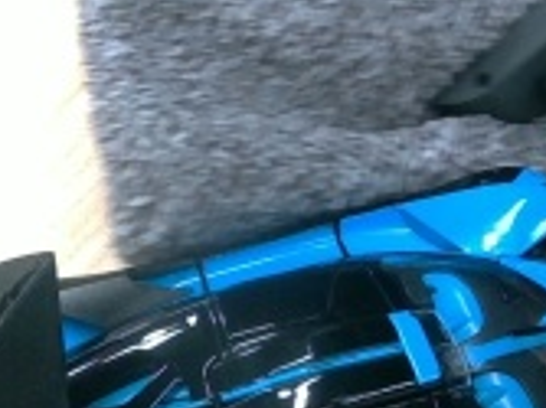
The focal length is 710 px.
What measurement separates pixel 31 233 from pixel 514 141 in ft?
0.33

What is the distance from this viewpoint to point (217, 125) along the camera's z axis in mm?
127

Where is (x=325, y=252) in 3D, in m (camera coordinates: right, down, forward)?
(0.008, 0.007, 0.107)

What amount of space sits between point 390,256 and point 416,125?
41 millimetres

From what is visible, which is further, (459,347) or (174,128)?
(174,128)

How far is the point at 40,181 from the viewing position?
0.16 metres

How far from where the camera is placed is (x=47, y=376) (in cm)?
8.3

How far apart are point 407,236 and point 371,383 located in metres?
0.03

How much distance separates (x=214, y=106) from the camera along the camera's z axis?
0.423 ft

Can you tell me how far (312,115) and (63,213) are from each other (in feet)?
0.20

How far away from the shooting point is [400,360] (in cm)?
9.2

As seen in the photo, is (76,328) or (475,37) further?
(475,37)

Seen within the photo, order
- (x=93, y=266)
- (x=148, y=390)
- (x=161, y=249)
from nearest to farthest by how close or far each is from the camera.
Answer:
(x=148, y=390) → (x=161, y=249) → (x=93, y=266)

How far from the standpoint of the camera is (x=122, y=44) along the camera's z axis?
0.13m

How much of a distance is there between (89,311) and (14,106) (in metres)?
0.09

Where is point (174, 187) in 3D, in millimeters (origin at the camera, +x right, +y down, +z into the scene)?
(-17, -3, 122)

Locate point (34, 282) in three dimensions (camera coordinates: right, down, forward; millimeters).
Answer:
(-28, 9, 83)

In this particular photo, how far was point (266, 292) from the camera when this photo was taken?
100 mm

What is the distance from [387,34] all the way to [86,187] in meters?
0.07

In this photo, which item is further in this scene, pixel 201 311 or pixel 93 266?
pixel 93 266

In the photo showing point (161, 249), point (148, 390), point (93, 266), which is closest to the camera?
point (148, 390)

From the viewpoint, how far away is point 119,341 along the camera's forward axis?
0.10 metres

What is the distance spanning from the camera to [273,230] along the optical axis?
0.404 feet
